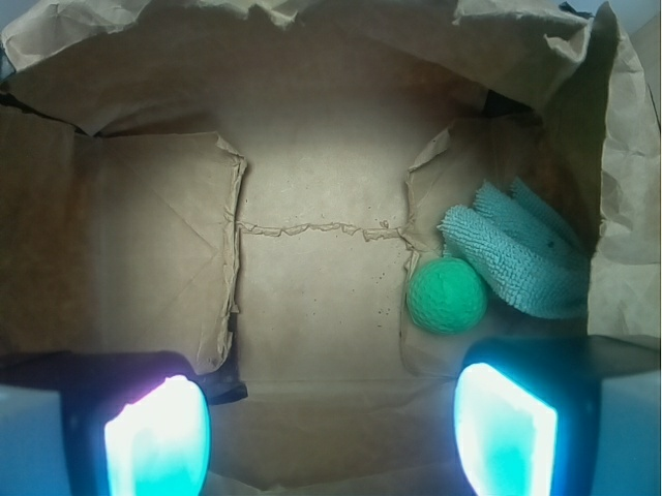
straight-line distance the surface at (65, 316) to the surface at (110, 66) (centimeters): 14.9
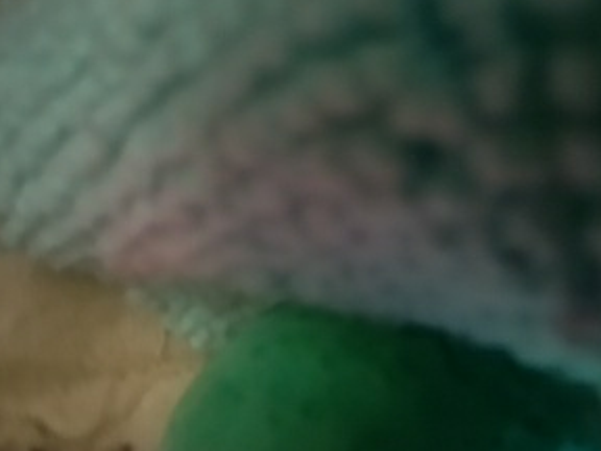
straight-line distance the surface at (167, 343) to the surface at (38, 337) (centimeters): 1.2
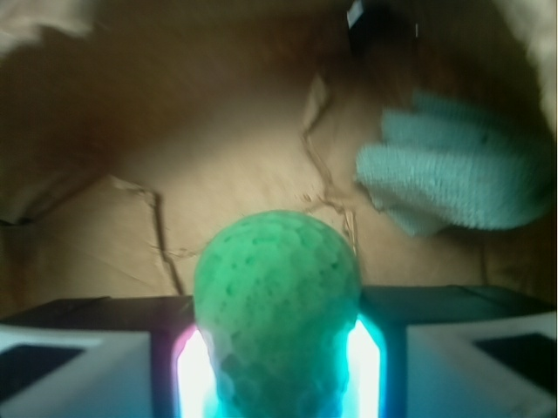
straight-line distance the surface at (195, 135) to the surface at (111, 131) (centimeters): 4.9
